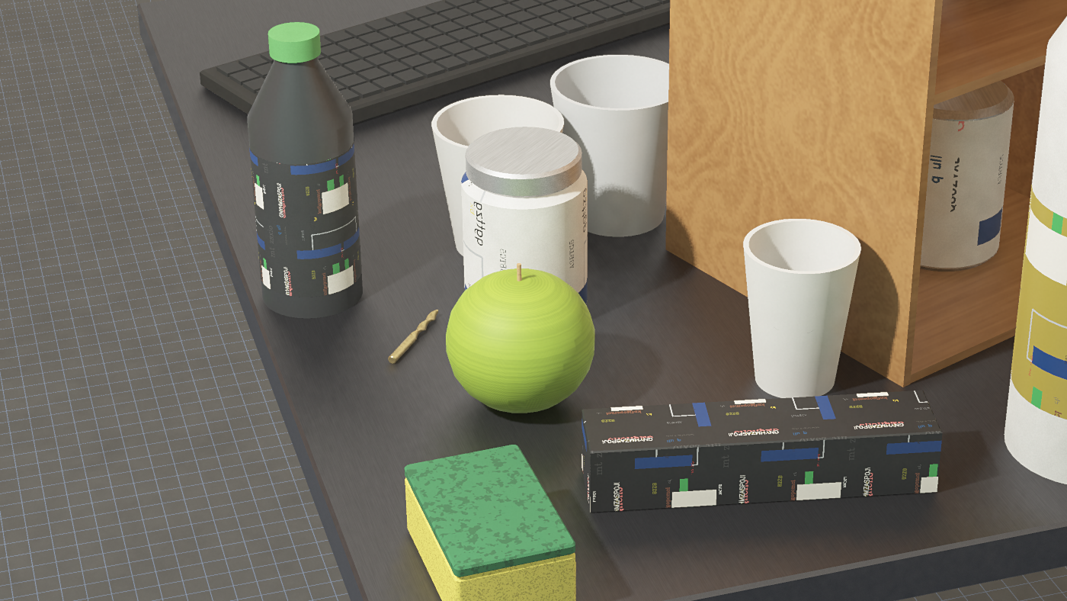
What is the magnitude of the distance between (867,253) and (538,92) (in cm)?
43.9

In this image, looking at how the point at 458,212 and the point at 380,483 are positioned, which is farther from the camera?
the point at 458,212

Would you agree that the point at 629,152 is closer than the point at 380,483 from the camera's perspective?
No

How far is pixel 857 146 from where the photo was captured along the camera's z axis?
122.8 cm

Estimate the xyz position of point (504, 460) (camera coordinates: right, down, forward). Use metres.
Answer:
(-0.015, 0.082, 1.128)

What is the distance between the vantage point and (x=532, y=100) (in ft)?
4.61

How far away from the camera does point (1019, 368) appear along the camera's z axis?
3.850 feet

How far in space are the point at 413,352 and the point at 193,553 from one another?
107.2 cm

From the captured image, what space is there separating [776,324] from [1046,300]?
15.8 cm

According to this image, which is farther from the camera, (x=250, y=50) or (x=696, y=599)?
(x=250, y=50)

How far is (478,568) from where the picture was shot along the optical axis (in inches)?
41.37

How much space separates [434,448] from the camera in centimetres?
121.1

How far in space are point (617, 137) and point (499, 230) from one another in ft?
0.45

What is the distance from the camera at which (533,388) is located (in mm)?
1204

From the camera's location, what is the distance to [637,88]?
1444 millimetres

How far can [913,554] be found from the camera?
1.12 m

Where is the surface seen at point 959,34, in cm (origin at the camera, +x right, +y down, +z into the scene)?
(24.2, -15.1, 124.5)
